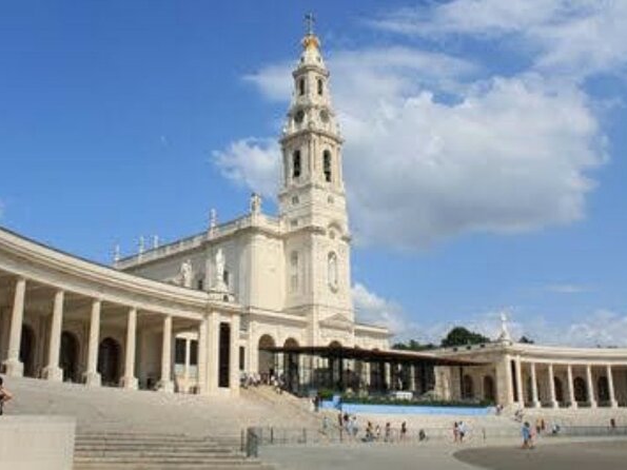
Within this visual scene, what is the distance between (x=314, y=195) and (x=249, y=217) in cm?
696

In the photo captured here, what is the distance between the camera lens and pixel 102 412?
3735 centimetres

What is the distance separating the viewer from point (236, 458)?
2570 cm

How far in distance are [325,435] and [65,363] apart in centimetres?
2014

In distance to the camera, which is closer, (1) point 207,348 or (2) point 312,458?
(2) point 312,458

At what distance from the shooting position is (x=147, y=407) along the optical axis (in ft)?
137

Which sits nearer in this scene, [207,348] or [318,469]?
[318,469]

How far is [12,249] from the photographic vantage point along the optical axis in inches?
1614

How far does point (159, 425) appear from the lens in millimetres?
38716

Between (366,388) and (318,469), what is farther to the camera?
(366,388)

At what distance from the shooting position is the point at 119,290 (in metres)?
50.1

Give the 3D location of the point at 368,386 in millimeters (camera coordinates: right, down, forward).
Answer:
(4846, 13375, 71856)

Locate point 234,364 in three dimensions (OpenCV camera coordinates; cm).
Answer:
(-557, 910, 5727)

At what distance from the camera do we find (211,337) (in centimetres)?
5665

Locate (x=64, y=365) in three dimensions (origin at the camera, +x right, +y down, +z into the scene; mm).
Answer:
(-16857, 8824, 55159)

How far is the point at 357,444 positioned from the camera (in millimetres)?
41585

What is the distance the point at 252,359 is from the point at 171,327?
1559cm

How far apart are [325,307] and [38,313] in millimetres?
31542

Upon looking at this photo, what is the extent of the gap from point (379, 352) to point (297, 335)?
1183 centimetres

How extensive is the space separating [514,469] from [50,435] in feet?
50.8

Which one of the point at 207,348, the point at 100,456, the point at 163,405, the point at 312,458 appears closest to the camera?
the point at 100,456

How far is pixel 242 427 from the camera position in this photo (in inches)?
1723

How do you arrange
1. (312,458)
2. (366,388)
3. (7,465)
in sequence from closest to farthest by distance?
(7,465), (312,458), (366,388)
